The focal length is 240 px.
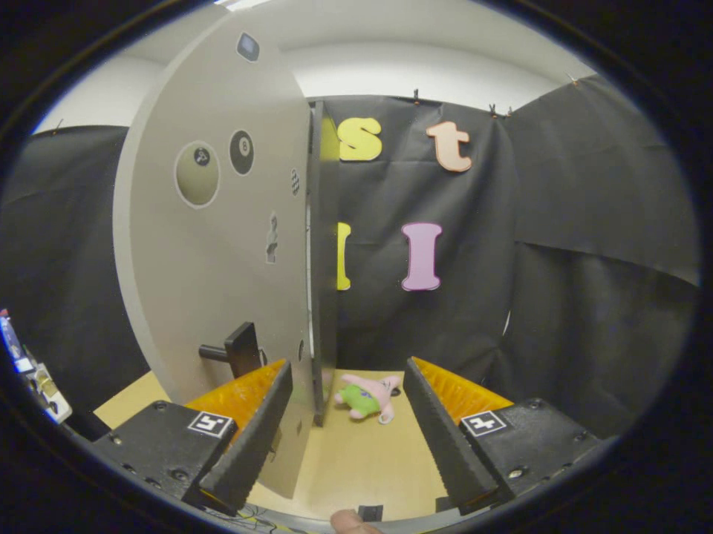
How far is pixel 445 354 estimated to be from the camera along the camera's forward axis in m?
0.928

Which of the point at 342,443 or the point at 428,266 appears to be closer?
the point at 342,443

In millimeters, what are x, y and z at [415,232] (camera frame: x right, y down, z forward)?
(216, -145, 865)

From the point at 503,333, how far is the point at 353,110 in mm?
1222

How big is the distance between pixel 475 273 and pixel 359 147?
27.85 inches

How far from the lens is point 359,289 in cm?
91.4

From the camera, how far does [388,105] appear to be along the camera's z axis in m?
0.784

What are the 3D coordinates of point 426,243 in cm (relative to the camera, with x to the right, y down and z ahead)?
(25.9, -10.0, 86.9)

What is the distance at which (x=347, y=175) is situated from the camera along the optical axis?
845 mm

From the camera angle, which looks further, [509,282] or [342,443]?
[509,282]

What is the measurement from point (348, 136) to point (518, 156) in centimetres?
69.9

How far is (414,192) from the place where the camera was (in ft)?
2.762

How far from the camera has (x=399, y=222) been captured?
866 millimetres

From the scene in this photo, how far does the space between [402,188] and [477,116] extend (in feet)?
1.847

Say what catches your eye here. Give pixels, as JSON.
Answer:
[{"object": "dark handle", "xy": [235, 350]}, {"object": "pale grey shoe cabinet door", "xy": [209, 245]}]

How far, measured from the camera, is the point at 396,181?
2.762 feet

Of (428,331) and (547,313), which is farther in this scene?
(428,331)

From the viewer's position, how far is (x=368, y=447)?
18.68 inches
